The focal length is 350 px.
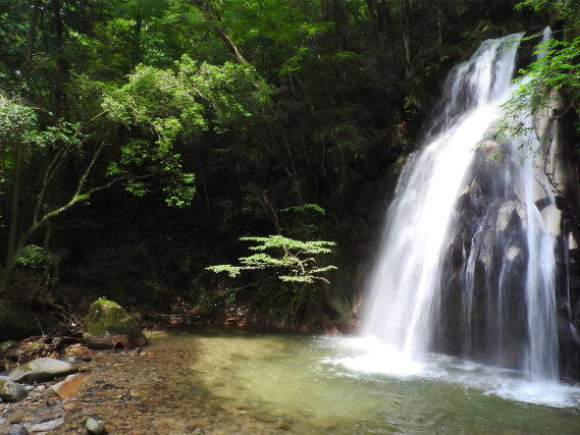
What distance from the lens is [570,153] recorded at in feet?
20.2

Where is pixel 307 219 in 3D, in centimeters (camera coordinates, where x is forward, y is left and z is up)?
(1044, -52, -6)

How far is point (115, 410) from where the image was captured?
4231 millimetres

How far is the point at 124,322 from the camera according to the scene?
24.0 ft

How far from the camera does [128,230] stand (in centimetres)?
1308

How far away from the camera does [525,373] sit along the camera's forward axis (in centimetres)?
563

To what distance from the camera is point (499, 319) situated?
612 cm

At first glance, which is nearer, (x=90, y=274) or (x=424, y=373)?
(x=424, y=373)

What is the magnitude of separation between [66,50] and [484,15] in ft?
46.8

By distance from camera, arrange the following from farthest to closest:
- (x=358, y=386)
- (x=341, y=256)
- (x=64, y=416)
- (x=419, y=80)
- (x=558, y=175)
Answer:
(x=419, y=80), (x=341, y=256), (x=558, y=175), (x=358, y=386), (x=64, y=416)

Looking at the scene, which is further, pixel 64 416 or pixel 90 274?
pixel 90 274

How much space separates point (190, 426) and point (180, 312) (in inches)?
280

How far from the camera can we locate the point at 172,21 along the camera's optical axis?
11.2 metres

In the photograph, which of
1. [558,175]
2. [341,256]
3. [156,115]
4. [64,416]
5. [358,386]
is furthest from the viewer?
[341,256]

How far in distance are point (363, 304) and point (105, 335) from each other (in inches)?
235

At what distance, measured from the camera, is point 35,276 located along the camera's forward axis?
8.47m

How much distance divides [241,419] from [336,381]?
1885 mm

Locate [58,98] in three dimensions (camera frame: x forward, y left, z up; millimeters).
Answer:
(9269, 6031, 3110)

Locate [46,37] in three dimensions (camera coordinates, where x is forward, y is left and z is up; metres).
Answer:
(9.52, 6.52, 4.83)

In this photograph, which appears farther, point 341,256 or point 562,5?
point 341,256

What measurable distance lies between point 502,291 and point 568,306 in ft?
3.05

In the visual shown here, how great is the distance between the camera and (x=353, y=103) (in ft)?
37.6

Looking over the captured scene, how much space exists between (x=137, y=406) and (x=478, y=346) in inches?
224
